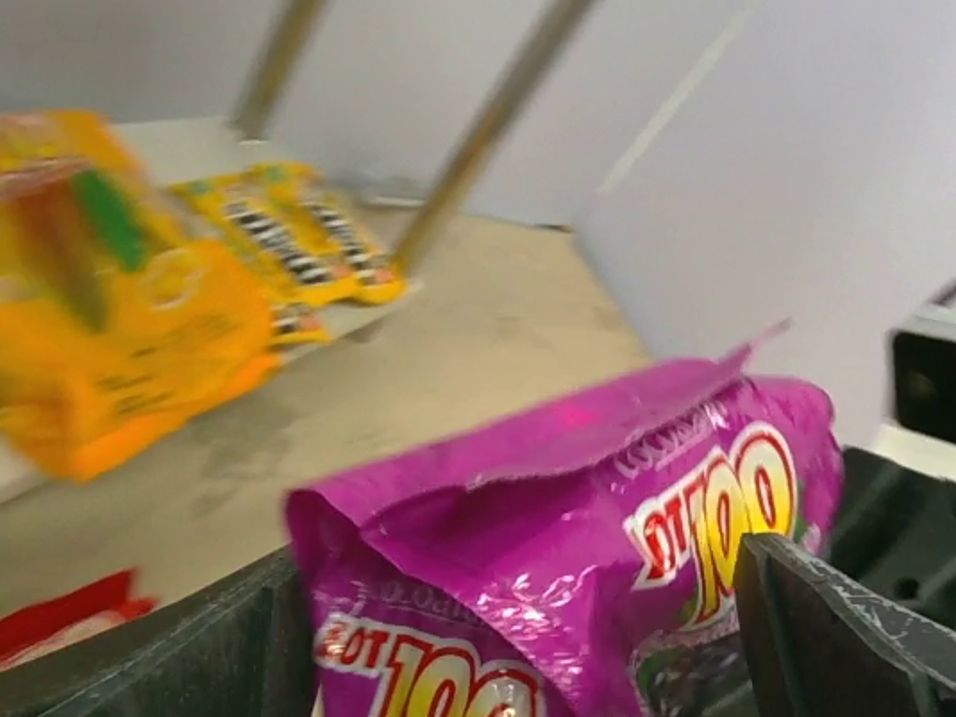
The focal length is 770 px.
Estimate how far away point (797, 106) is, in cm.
83.7
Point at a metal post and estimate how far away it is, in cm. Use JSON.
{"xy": [460, 172], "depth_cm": 52.3}
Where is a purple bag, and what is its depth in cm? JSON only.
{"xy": [519, 553], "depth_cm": 11.0}
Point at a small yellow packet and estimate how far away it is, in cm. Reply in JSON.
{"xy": [308, 204], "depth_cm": 53.1}
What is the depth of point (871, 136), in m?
0.787
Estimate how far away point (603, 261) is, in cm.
102.1
